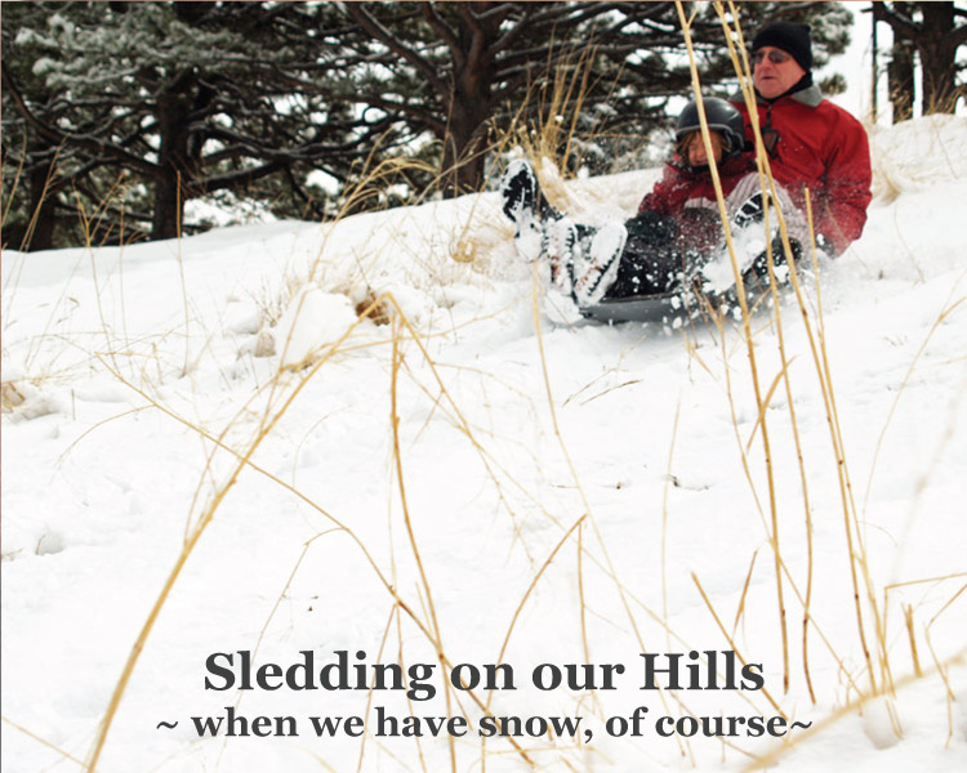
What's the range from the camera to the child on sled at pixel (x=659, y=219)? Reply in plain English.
About 3.71 m from the camera.
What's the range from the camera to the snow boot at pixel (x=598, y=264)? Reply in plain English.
About 3.26 m from the camera.
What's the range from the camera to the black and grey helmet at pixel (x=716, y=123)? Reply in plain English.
About 3.48 m from the camera.
